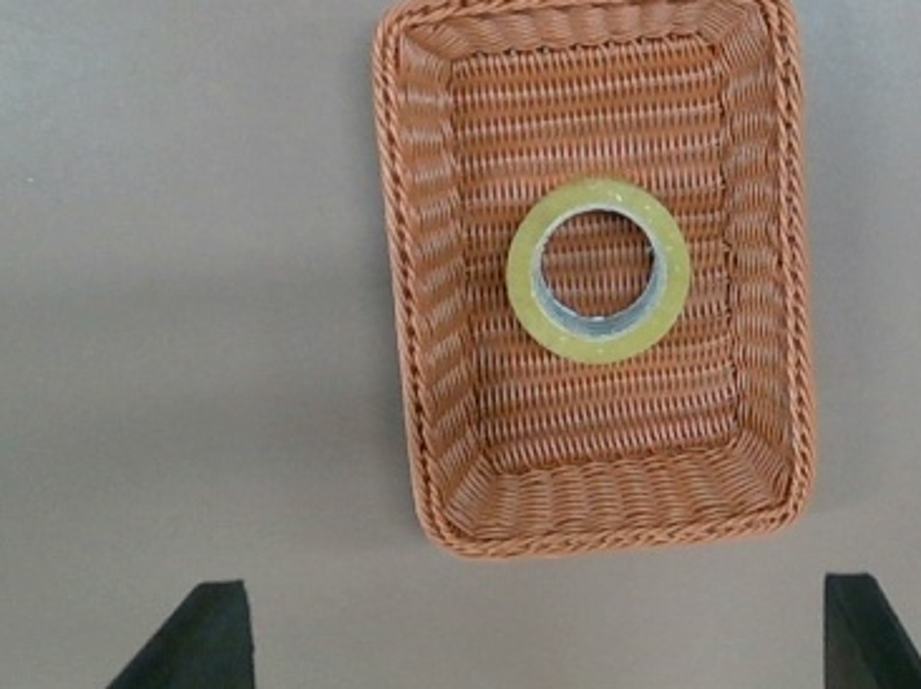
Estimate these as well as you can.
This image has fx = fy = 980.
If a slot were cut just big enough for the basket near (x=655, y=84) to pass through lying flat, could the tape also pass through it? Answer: Yes.
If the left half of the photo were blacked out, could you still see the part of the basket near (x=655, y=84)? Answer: Yes.
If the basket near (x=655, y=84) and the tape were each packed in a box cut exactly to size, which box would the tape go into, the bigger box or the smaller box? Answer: The smaller box.
